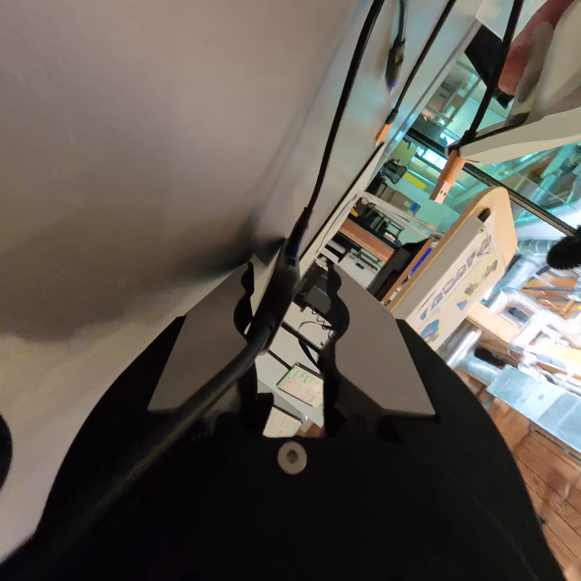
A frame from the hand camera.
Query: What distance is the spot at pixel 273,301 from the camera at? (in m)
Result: It's about 0.104 m away.
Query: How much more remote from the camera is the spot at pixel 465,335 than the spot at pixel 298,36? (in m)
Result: The spot at pixel 465,335 is farther by 2.738 m.
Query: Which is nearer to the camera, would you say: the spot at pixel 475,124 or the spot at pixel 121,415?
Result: The spot at pixel 121,415 is nearer the lens.
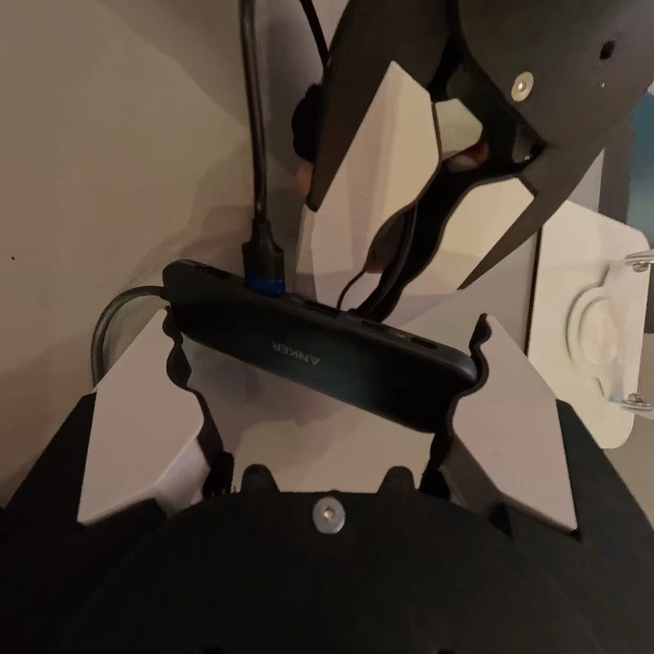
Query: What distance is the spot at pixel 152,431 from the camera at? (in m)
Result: It's about 0.068 m away.
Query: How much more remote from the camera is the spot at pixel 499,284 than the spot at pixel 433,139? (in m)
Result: The spot at pixel 499,284 is farther by 0.152 m.
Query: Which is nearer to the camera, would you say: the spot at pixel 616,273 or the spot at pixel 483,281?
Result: The spot at pixel 483,281 is nearer the lens.
